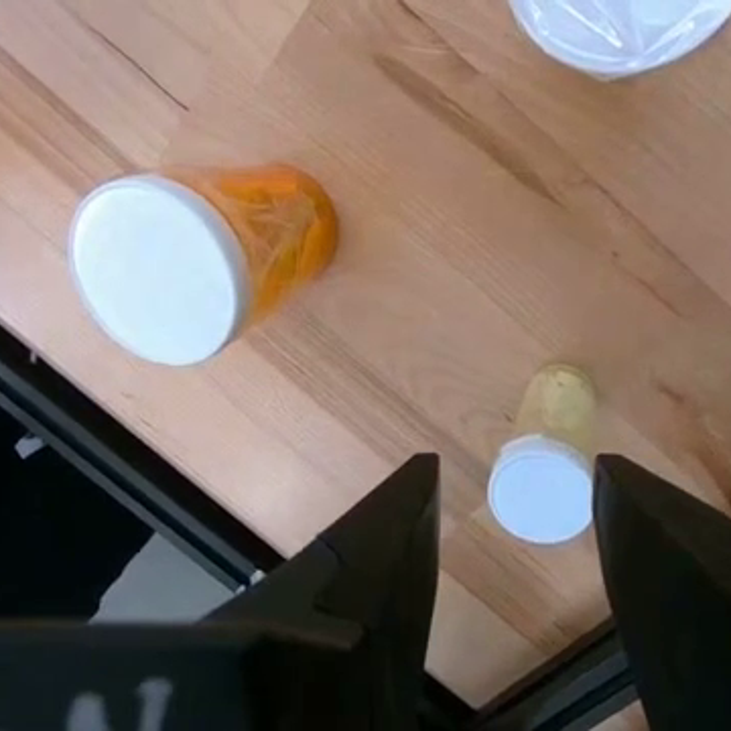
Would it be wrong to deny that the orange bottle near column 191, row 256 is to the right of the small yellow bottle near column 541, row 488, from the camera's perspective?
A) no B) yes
A
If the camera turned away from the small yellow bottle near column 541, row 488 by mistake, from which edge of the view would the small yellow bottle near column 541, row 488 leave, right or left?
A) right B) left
A
